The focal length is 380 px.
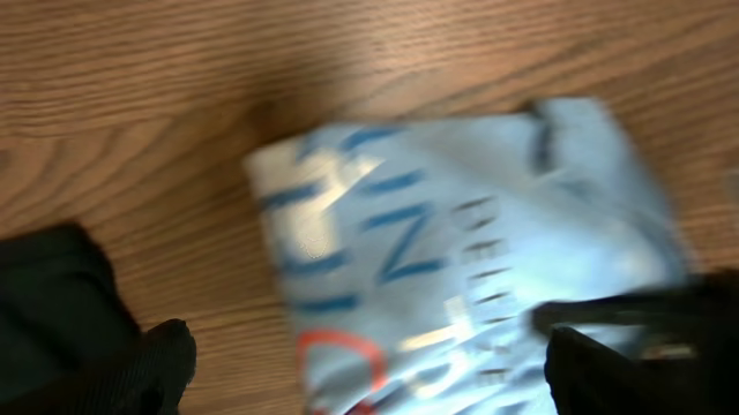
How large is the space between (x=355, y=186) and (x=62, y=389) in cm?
14.4

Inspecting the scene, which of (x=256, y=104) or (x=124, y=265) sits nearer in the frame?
(x=256, y=104)

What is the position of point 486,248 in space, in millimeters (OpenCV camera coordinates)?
(61, 21, 197)

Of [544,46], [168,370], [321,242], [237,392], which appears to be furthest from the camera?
[237,392]

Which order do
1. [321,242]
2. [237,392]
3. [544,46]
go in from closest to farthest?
[321,242], [544,46], [237,392]

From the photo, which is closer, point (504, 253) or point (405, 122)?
point (504, 253)

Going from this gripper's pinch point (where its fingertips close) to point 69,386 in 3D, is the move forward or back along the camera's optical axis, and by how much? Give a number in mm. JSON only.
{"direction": "back", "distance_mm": 34}

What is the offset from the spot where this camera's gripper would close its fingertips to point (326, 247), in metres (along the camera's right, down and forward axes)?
(-0.022, -0.014, 0.095)

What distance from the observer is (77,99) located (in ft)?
0.65

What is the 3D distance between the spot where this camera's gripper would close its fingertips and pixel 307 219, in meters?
0.10

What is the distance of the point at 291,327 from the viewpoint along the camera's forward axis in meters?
0.25

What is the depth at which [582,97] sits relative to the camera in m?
0.22

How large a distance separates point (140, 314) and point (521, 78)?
276mm

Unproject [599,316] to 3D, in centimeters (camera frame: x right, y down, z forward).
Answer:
(10.8, 5.1, 17.5)

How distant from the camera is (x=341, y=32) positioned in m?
0.20

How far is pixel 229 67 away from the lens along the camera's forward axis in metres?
0.20

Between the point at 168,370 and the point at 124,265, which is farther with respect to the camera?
the point at 124,265

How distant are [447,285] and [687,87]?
194mm

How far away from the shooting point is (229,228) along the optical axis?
22.7cm

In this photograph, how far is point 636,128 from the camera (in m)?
0.23

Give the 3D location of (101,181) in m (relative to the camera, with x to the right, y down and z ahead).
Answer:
(-0.154, -0.015, 0.212)

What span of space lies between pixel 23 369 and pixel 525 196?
1.017 feet

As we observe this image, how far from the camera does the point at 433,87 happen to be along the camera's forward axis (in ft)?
0.70

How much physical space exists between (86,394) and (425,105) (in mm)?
195

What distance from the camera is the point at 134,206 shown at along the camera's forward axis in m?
0.22

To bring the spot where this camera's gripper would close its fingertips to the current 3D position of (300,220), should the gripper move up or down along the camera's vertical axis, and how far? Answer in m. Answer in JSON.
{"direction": "up", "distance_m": 0.028}

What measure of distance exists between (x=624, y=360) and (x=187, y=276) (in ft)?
0.76
